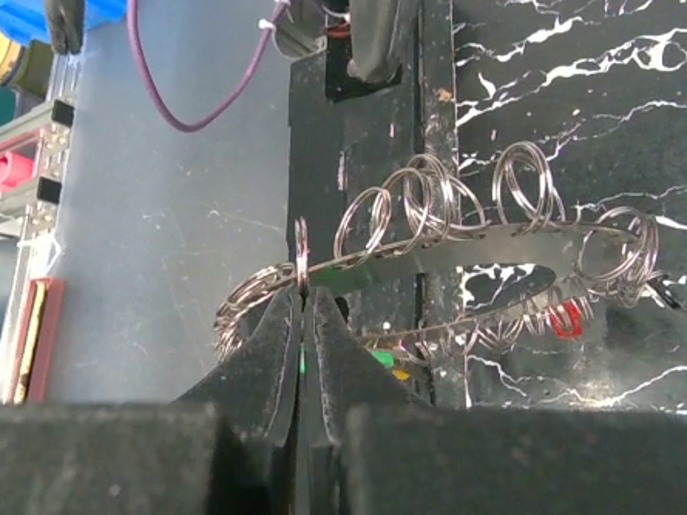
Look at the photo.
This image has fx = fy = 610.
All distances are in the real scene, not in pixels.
The vector from the spot at (13, 261) to the spot at (656, 373) has a length of 32.2 inches.
The z-distance from the camera to the spot at (553, 99) is 15.5 inches.
As the crow flies, the spot at (553, 99) to the spot at (235, 102) is 12.2 inches.
Taking the spot at (656, 373) as the reference, the spot at (235, 102) is farther away by 9.9 inches.
In the real scene, the spot at (460, 84) and the spot at (681, 483) are separated by 17.1 inches, point to point.
Seen from the camera, the spot at (13, 261) lies at a depth of 33.1 inches.
